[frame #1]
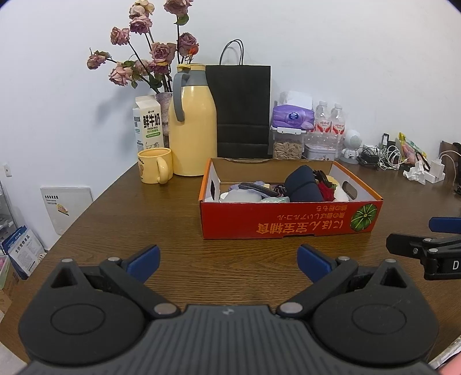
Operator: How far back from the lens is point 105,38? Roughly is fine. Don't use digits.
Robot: sixty-one centimetres
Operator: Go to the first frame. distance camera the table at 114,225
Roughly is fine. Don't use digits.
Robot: thirty-eight centimetres
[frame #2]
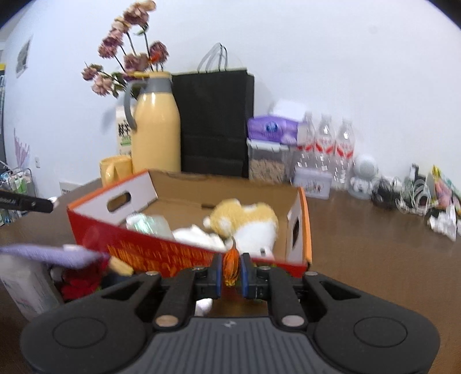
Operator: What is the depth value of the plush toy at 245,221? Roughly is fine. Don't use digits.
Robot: thirty centimetres
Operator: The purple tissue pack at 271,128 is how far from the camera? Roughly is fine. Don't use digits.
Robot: fifty-one centimetres
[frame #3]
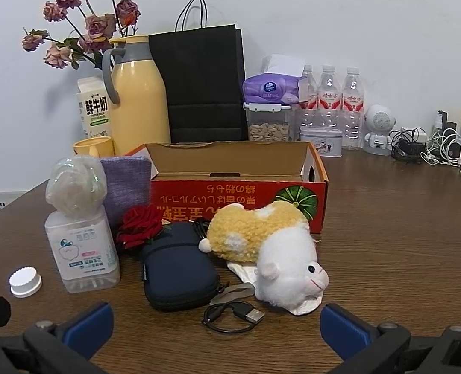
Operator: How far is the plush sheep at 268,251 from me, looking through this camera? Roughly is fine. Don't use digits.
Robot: twenty-seven centimetres
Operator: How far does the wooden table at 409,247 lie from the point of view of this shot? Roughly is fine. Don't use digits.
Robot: thirty-six centimetres
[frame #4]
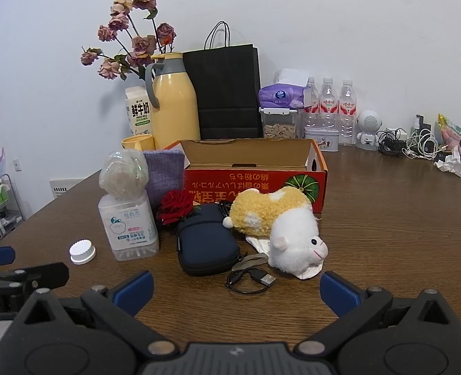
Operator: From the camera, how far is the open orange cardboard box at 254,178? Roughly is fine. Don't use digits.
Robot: thirty-eight centimetres
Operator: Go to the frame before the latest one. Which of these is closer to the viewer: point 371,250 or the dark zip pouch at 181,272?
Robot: the dark zip pouch at 181,272
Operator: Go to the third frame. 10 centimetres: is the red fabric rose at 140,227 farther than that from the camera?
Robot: yes
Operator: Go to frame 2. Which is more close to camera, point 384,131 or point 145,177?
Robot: point 145,177
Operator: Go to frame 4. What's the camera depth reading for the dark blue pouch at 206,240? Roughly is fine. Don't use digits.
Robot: thirty centimetres
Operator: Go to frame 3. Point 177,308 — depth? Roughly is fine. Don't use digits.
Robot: twenty-seven centimetres
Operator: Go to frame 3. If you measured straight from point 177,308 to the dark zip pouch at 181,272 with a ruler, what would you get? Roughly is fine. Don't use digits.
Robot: three centimetres
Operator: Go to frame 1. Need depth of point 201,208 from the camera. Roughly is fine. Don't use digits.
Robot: thirty-two centimetres
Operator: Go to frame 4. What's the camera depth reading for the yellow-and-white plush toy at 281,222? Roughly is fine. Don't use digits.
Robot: twenty-eight centimetres
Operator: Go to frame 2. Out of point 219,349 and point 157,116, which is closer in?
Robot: point 219,349
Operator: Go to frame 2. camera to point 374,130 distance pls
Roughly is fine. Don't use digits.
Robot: fifty-three centimetres
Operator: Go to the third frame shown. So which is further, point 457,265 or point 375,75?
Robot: point 375,75
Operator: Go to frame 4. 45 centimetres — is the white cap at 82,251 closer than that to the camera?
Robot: yes
